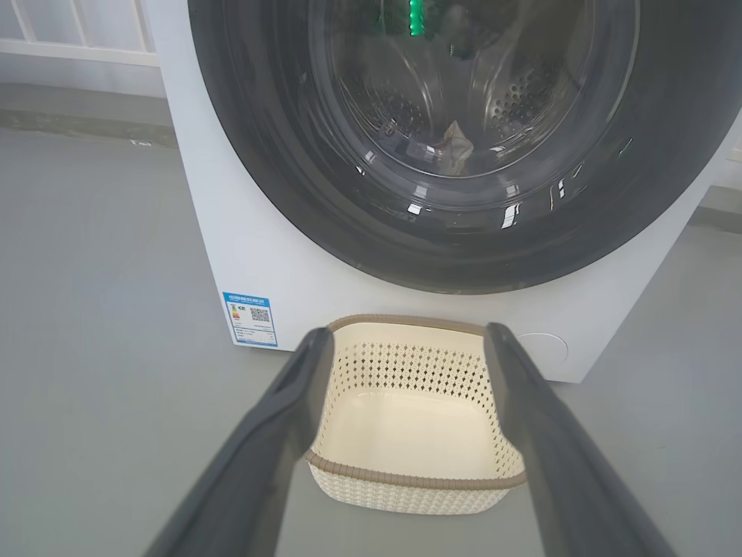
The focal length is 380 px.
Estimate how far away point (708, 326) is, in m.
0.810
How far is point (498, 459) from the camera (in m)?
0.498
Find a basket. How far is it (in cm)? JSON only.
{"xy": [413, 455], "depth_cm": 50.7}
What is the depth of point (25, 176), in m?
0.788
